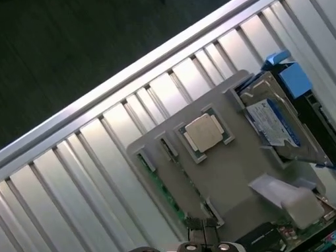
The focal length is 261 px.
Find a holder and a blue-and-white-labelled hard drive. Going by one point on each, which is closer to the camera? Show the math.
Holder: pixel (243, 167), depth ≈ 37.0 cm
Blue-and-white-labelled hard drive: pixel (274, 123), depth ≈ 28.3 cm
Depths: 28.3 < 37.0
Closer to the camera: blue-and-white-labelled hard drive
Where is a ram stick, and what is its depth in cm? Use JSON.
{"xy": [161, 187], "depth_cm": 35.0}
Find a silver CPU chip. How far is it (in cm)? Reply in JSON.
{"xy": [203, 133], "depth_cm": 35.6}
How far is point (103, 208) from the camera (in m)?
0.371
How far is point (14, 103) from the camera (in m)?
1.201
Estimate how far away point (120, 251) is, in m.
0.369
